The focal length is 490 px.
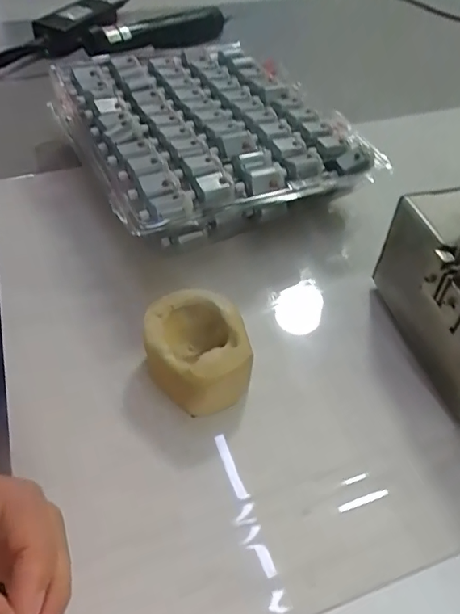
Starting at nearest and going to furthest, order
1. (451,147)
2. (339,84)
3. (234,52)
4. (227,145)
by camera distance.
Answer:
(227,145) → (234,52) → (451,147) → (339,84)

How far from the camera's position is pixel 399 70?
104.5 cm

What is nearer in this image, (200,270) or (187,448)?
(187,448)

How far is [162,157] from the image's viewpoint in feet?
1.181

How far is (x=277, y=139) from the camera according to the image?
37.6 cm

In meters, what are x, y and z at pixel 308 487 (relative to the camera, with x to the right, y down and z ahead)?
(0.042, 0.096, 0.262)

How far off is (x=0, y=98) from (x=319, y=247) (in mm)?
453

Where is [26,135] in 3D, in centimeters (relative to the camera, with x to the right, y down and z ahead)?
(-30.3, -25.5, 72.9)

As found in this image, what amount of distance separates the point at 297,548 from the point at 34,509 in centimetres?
12.8

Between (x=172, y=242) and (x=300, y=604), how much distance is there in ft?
0.773

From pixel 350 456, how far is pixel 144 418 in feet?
0.395

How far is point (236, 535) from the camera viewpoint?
0.798 ft

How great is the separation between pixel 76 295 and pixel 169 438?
0.141 metres

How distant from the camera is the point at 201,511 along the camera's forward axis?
0.820ft

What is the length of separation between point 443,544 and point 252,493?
9.9 cm

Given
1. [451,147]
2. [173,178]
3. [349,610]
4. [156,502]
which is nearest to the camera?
[349,610]

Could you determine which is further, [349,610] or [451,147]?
[451,147]

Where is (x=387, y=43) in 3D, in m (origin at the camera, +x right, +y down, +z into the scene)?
(0.321, -0.536, 0.998)

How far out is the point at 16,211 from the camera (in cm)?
45.7

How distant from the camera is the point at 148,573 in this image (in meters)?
0.234

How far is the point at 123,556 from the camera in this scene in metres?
0.238

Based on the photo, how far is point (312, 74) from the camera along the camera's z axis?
105.0cm

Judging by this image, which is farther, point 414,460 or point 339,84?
point 339,84
